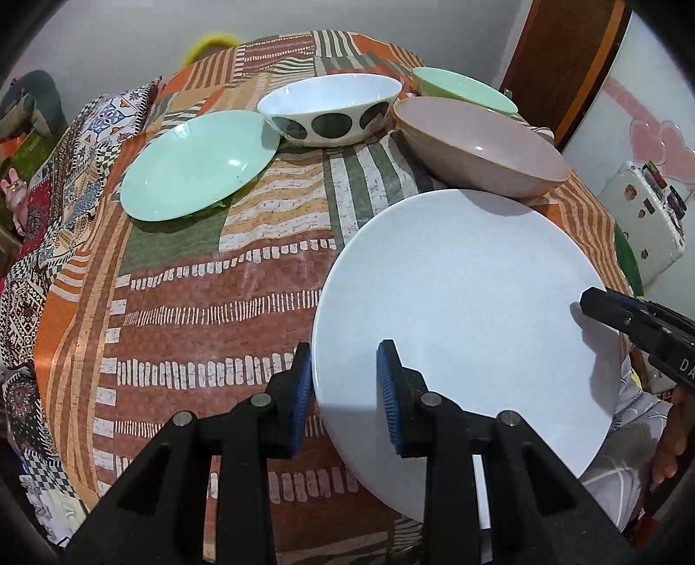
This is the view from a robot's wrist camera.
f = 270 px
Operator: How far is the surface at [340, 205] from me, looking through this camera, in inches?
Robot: About 7.2 inches.
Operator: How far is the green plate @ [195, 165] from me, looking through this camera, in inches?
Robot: About 9.0 inches.
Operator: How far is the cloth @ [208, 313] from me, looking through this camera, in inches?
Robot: About 6.0 inches.
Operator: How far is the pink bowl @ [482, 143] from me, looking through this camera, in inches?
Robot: About 8.5 inches.
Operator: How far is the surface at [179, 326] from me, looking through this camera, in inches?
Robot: About 5.8 inches.
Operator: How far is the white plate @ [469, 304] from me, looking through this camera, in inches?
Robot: About 5.6 inches.
